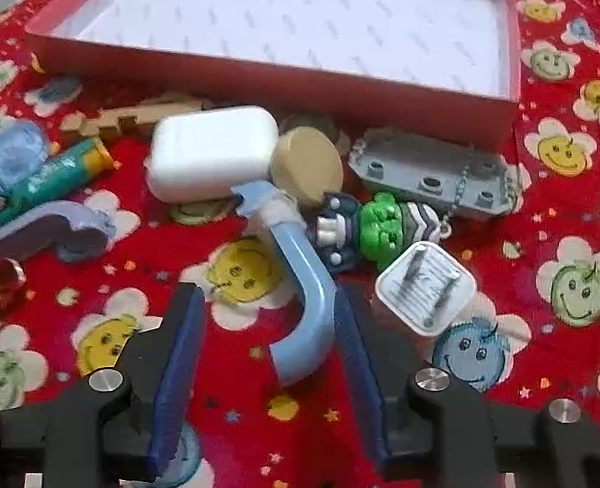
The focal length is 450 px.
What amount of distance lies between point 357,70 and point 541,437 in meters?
0.201

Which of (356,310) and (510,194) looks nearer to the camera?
(356,310)

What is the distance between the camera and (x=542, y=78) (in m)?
0.220

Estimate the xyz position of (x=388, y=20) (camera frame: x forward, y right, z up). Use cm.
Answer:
(25.0, 5.7, 13.6)

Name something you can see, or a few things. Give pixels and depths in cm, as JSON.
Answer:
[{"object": "wooden disc", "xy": [309, 160], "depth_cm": 17.2}, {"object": "white plug", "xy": [426, 288], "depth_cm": 13.6}, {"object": "grey plate", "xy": [433, 175], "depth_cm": 17.9}, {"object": "white earbud case", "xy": [213, 149], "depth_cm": 17.4}]

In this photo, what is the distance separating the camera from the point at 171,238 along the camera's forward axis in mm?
176

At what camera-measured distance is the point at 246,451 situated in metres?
0.132

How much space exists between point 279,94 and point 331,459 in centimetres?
15.4

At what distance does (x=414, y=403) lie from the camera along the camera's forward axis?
0.078 m

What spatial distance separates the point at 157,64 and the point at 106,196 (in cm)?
7.2

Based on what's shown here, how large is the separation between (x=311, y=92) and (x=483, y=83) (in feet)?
0.319

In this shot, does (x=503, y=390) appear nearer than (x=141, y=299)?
Yes

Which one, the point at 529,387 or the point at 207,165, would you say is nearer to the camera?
the point at 529,387

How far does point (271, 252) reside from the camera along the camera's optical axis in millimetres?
171

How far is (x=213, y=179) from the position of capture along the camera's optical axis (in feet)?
0.564

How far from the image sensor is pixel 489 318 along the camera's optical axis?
153 millimetres

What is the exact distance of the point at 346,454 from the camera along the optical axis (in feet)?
0.429

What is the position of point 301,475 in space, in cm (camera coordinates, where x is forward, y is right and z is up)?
(12.7, 0.1, -7.2)
